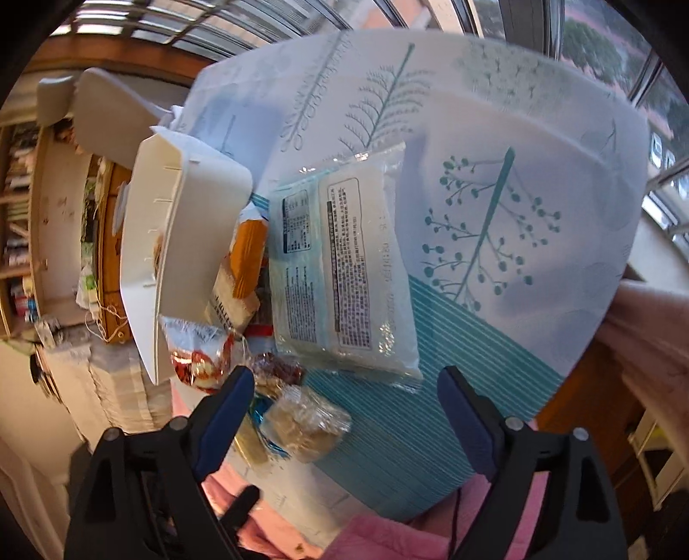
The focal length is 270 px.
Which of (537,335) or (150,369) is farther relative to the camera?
(150,369)

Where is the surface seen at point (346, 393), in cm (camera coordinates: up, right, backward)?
(-7.8, 0.1, -20.3)

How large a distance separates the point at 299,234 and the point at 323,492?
0.903ft

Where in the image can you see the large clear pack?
(340, 267)

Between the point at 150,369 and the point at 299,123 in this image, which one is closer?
the point at 299,123

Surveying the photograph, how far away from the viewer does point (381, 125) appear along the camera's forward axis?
0.16m

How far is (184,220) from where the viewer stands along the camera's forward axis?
0.22 meters

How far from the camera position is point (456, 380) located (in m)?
0.10

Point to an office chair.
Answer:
(108, 116)

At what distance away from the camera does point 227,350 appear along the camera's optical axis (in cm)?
23.2

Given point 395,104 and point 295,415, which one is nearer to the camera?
point 395,104

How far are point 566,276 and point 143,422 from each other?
2.23 metres

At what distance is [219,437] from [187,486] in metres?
0.03

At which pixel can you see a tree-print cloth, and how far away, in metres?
[495, 181], 0.126 metres

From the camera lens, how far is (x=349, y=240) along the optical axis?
18.5 centimetres

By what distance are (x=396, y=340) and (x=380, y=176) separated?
0.11 meters

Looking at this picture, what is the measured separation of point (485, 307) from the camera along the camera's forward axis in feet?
0.46

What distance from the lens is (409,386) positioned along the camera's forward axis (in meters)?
0.17

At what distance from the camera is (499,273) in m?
0.13

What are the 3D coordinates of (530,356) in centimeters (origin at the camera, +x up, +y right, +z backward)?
(-3.5, 11.1, -12.6)
